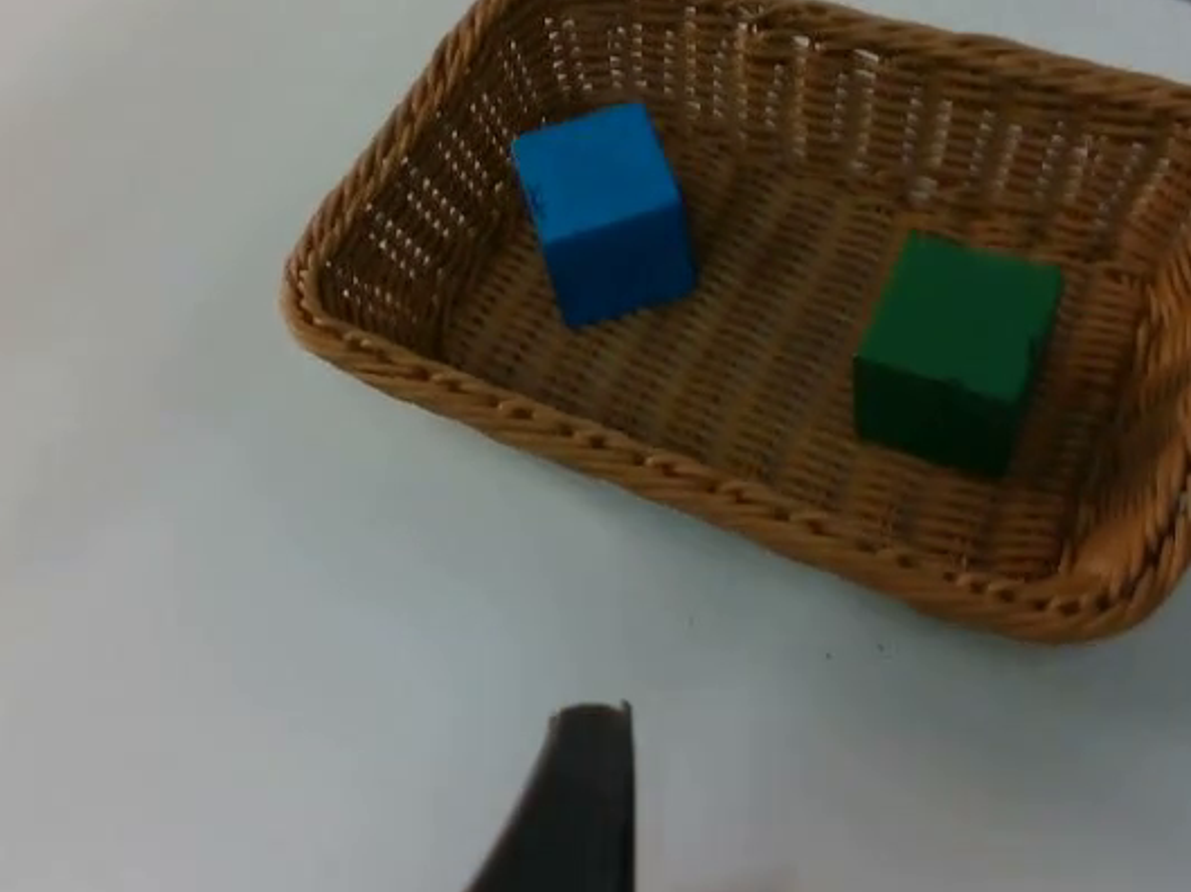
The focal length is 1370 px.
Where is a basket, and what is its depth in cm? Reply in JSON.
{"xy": [550, 426], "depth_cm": 41.4}
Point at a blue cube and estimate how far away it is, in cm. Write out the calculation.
Position in the image: (604, 215)
Endpoints: (577, 115), (637, 308)
Apparent size = sqrt((637 - 577)^2 + (308 - 115)^2) = 202 px
True size: about 7.0 cm
Depth = focal length * true size / apparent size = 1370 * 7.0 / 202 = 47.5 cm
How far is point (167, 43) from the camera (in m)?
0.621
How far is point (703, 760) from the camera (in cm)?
41.8
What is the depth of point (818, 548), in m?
0.381
